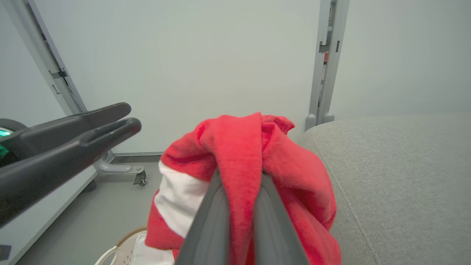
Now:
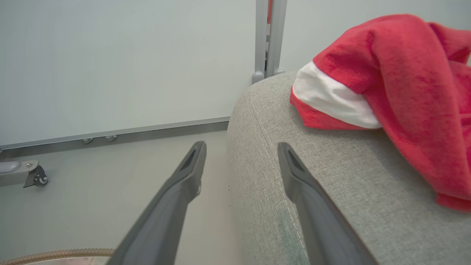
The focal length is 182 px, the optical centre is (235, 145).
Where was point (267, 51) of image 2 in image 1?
[319, 101]
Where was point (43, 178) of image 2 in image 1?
[144, 179]
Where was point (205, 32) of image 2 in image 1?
[274, 88]
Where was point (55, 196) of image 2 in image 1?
[151, 193]
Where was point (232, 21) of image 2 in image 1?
[294, 80]
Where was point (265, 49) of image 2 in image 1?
[318, 99]
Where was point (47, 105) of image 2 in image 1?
[157, 129]
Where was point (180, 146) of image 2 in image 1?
hidden
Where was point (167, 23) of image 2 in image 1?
[249, 81]
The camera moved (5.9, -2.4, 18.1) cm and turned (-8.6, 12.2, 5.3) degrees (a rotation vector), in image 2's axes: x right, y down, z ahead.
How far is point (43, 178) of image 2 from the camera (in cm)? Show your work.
Same point in image 1: (144, 179)
Lens distortion: too large to triangulate
Depth by eye ~ 59.8 cm
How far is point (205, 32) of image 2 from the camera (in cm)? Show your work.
Same point in image 1: (274, 88)
Lens distortion: small
With the camera's turn undone = (274, 88) rotated by (8.6, -12.2, -5.3) degrees = (229, 56)
Shift in x = 229 - 205 = 24 px
Pixels from centre = 229 - 235 = -6 px
Depth = (focal length * move right - pixels from centre * move ahead) / shift = (182 * 5.9 - (-6) * 18.1) / 24 = (1073.8 - (-108.6)) / 24 = 1182.4 / 24 = 49.3 cm
